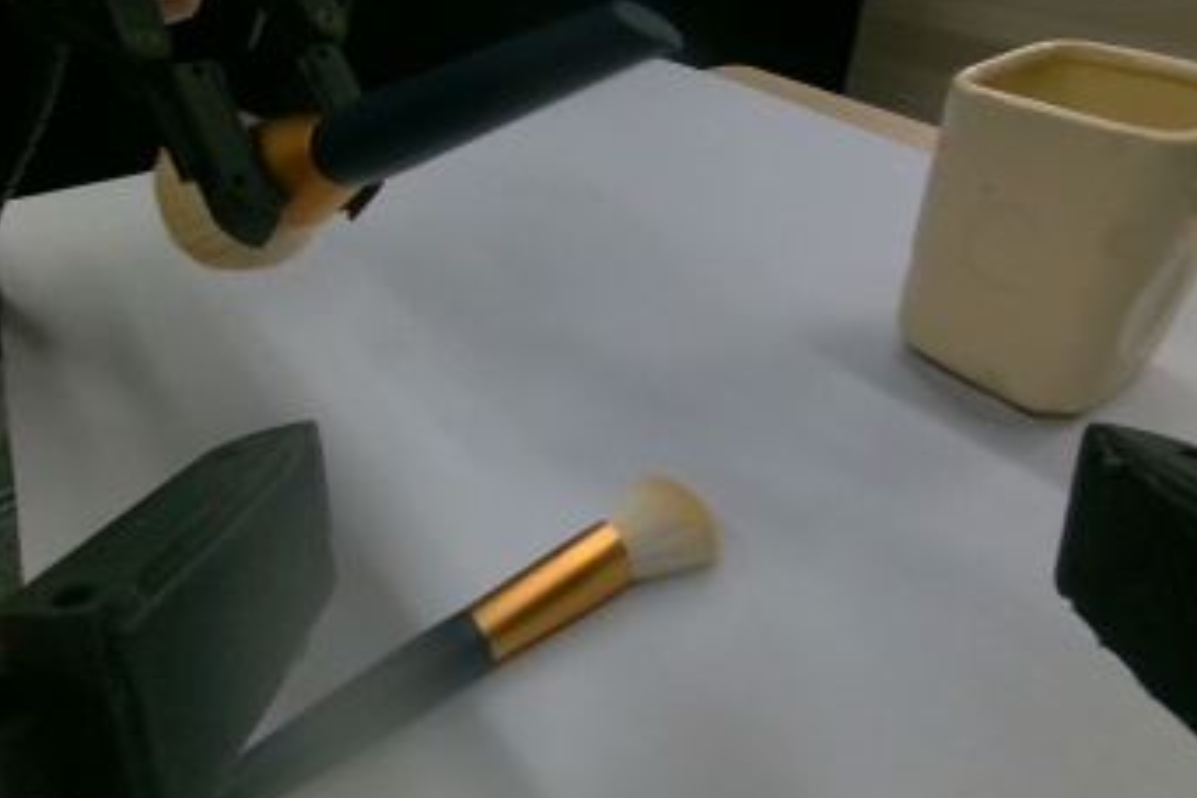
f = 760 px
**Question:** The dark handle at pixel (432, 110) width (inches)? Just the number.
**Answer:** 0.5

**Question:** What would you say the width of the gold ferrule at pixel (558, 589) is (inches)? Just the number.
**Answer:** 0.7

**Question:** Report the longest visible dimension of the gold ferrule at pixel (558, 589). [inches] Just the number.
**Answer:** 1.7

